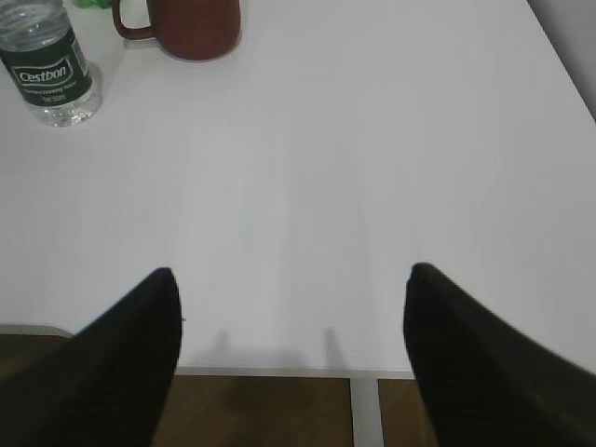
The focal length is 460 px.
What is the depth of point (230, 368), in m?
0.273
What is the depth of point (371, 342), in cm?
28.4
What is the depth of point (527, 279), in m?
0.310
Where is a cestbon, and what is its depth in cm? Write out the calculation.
Pixel: (51, 70)
Opposite edges: (10, 74), (79, 44)
Size in the image = √((79 - 10)² + (74 - 44)²) = 75 px
Physical size ≈ 5.2 cm
Distance = focal length × physical size / size in the image = 460 × 5.2 / 75 = 31.9 cm
